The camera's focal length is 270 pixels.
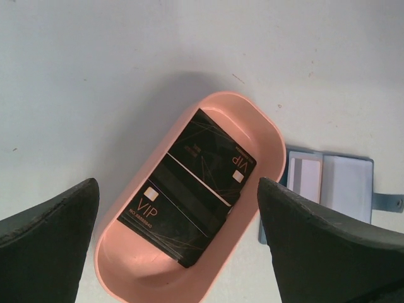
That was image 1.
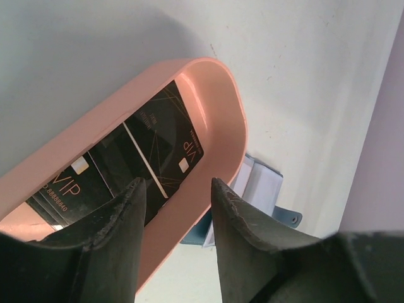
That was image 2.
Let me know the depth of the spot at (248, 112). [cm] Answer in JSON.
{"result_cm": 29.2}
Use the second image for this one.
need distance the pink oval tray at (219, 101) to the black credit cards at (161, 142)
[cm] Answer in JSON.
{"result_cm": 5.6}
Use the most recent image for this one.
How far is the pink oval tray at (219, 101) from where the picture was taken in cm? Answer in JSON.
{"result_cm": 21.2}
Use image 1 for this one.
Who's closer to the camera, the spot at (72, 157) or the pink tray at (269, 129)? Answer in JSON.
{"result": "spot at (72, 157)"}
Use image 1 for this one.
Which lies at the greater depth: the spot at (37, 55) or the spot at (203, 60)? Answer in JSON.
{"result": "spot at (203, 60)"}
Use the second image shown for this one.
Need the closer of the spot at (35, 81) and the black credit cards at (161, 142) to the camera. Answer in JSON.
{"result": "spot at (35, 81)"}
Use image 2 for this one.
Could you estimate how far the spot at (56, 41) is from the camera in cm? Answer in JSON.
{"result_cm": 14.3}
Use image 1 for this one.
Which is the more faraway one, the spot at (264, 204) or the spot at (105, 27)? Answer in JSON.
{"result": "spot at (105, 27)"}
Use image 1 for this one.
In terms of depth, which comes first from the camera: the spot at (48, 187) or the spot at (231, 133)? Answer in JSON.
{"result": "spot at (48, 187)"}
